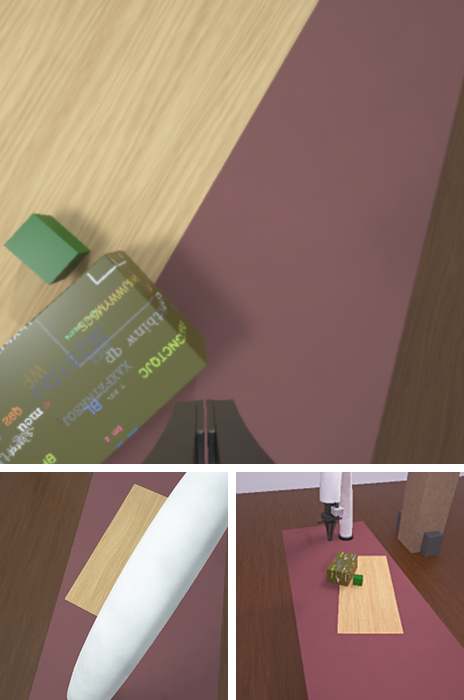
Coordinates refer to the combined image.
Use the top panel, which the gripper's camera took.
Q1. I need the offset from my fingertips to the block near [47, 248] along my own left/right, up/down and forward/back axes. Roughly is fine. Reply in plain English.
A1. Seen from the gripper's frame, the fingertips reach the block near [47, 248] by moving 0.11 metres to the left, 0.04 metres up and 0.19 metres forward.

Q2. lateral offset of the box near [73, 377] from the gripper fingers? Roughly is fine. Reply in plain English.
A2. The left/right gap between the gripper fingers and the box near [73, 377] measures 0.08 metres to the left.

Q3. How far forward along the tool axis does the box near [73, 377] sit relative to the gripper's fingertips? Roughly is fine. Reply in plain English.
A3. The fingertips would come level with the box near [73, 377] after a forward move of 0.15 metres.

